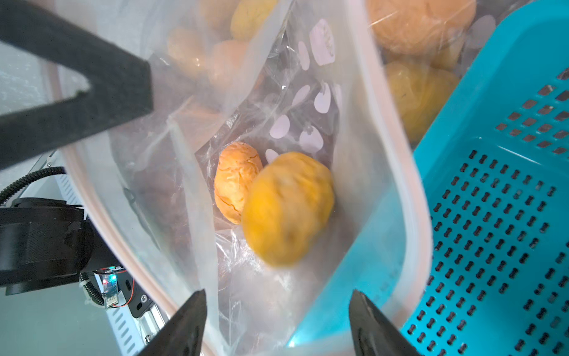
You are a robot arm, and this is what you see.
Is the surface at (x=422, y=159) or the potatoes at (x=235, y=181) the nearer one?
The surface at (x=422, y=159)

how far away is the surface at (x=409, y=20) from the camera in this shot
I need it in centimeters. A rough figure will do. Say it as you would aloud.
Sixteen centimetres

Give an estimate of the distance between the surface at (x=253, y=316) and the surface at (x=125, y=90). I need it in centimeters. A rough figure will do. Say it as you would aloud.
Twenty-five centimetres

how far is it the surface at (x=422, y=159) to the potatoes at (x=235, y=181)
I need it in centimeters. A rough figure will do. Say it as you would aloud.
Sixteen centimetres

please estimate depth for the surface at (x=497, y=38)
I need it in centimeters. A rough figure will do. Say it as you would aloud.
Fourteen centimetres

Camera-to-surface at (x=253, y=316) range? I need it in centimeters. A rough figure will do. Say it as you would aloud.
Twenty-four centimetres

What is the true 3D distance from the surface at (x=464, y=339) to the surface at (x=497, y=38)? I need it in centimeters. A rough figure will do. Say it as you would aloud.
Twenty-two centimetres

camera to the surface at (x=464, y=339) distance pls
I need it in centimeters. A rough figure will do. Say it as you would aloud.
Nineteen centimetres

